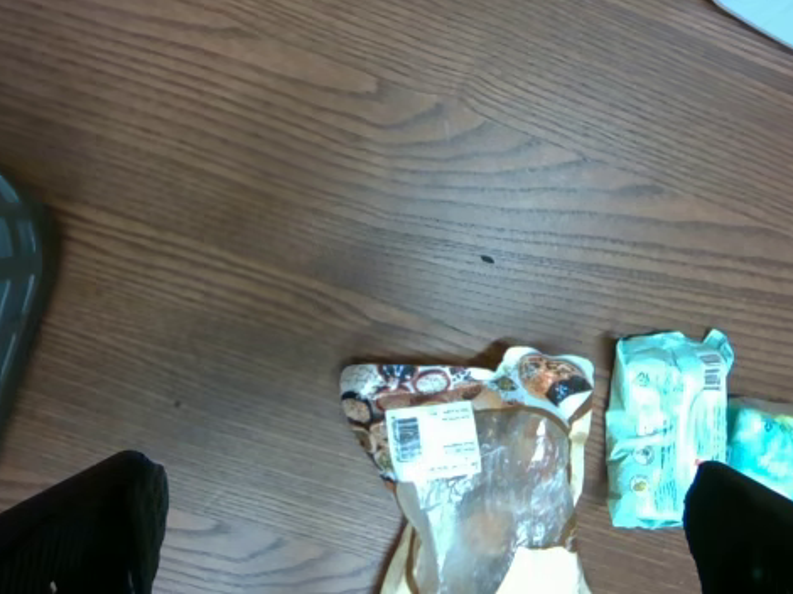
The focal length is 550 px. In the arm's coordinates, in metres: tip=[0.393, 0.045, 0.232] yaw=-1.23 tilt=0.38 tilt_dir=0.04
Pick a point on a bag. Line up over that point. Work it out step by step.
Bag: pixel (490, 483)
Going straight down, the gripper lands at: (375, 309)
Offset right in the image ≈ 0.064 m
Offset up in the image ≈ -0.095 m
Image right, in the arm's axes = (cos(yaw), sin(yaw)) = (cos(-1.23), sin(-1.23)) = (0.334, -0.942)
Image up, in the arm's axes = (-sin(yaw), cos(yaw)) = (0.942, 0.334)
Move = offset right × image right + offset up × image up = 0.064 × (0.334, -0.942) + (-0.095) × (0.942, 0.334) = (-0.068, -0.092) m
Target = tip + move = (0.393, 0.045) + (-0.068, -0.092) = (0.325, -0.047) m
Distance to move = √((-0.068)² + (-0.092)²) = 0.114 m
Already lined up (within 0.02 m)? 0.114 ≥ 0.02, so no
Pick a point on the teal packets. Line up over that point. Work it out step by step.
Teal packets: pixel (665, 427)
Going straight down, the gripper lands at: (375, 309)
Offset right in the image ≈ 0.176 m
Offset up in the image ≈ -0.070 m
Image right, in the arm's axes = (cos(yaw), sin(yaw)) = (cos(-1.23), sin(-1.23)) = (0.334, -0.942)
Image up, in the arm's axes = (-sin(yaw), cos(yaw)) = (0.942, 0.334)
Move = offset right × image right + offset up × image up = 0.176 × (0.334, -0.942) + (-0.070) × (0.942, 0.334) = (-0.007, -0.189) m
Target = tip + move = (0.393, 0.045) + (-0.007, -0.189) = (0.386, -0.144) m
Distance to move = √((-0.007)² + (-0.189)²) = 0.189 m
Already lined up (within 0.02 m)? 0.189 ≥ 0.02, so no
